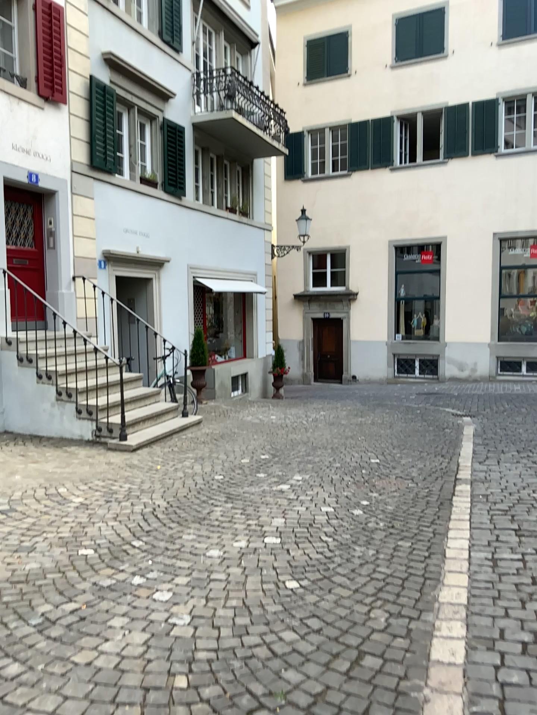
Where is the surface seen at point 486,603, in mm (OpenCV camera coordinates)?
(1110, 1270, 3037)

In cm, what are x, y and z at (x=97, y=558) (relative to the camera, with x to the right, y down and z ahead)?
(-105, 125, 364)

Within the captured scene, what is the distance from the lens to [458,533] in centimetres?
414

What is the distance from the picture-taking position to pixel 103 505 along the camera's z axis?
15.5 ft

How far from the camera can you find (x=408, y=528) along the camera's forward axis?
4.25 metres

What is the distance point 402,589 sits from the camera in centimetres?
325

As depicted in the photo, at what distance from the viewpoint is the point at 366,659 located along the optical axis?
2.55 meters

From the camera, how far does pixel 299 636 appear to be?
8.95 ft

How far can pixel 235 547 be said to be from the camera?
12.6ft

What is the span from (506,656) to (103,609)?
1.89 meters

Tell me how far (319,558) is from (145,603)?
3.75 ft

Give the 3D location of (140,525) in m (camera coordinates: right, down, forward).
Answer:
(-0.93, 1.22, 4.27)

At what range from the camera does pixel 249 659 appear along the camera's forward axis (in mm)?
2531

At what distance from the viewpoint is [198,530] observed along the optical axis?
4.15 meters
